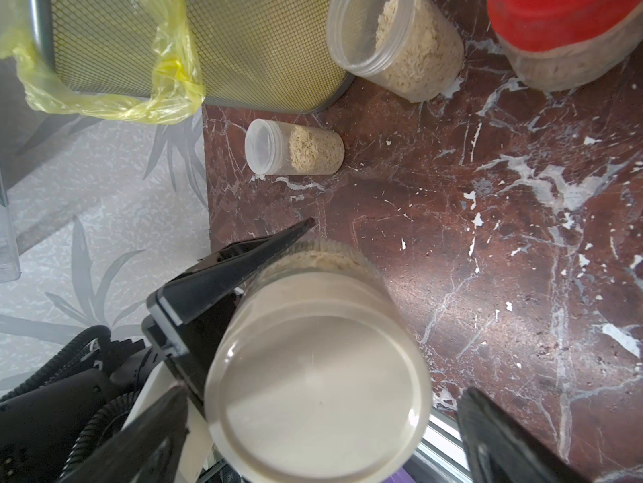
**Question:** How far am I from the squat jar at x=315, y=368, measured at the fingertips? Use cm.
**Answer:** I estimate 1.1 centimetres.

